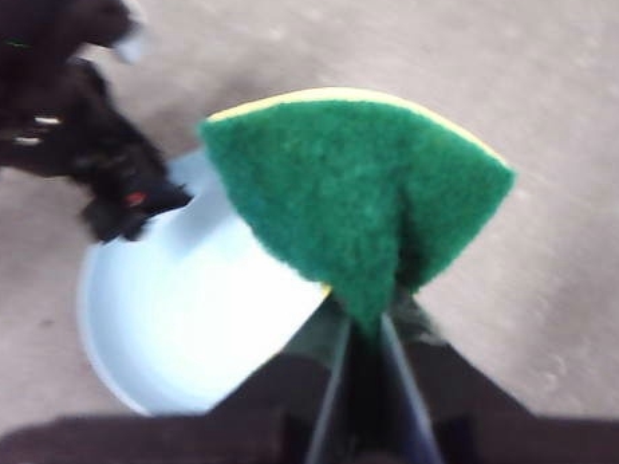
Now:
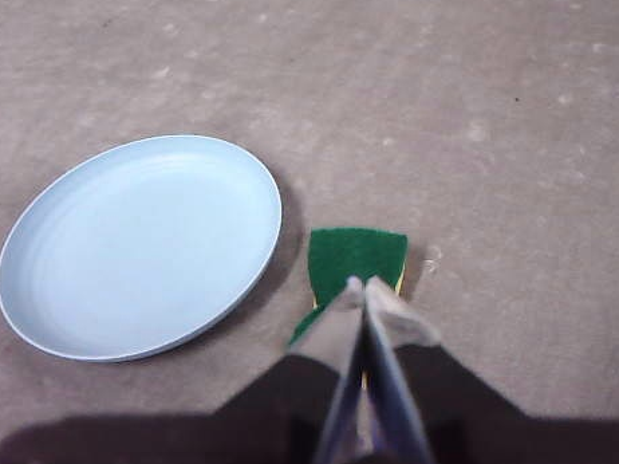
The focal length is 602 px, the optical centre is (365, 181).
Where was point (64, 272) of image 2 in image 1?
[153, 286]
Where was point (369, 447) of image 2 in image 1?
moved
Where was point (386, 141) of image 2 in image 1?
[521, 195]
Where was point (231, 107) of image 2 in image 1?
hidden
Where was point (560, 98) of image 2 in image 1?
out of view
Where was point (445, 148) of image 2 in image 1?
[590, 222]
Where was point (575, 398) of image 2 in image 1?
out of view
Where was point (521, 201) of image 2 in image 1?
out of view
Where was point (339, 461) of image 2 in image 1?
on the gripper
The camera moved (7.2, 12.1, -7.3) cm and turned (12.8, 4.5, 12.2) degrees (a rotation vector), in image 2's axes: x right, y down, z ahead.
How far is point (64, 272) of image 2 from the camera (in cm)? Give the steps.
Match in image 1: (153, 286)
Lens distortion: small
Without the rotation = (153, 286) rotated by (-12.8, -4.5, -12.2) degrees = (125, 492)
Disparity in y = 492 - 272 = 220 px
Pixels from centre = 492 - 181 = 311 px
Depth = (focal length · move down - pixels from centre · move ahead) / disparity = (602 · 12.1 - 311 · (-7.3)) / 220 = (7284.2 - (-2270.3)) / 220 = 9554.5 / 220 = 43.4 cm
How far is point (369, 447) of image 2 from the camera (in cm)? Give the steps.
Match in image 1: it moved, so can't triangulate
Estimated depth ≈ 18.0 cm
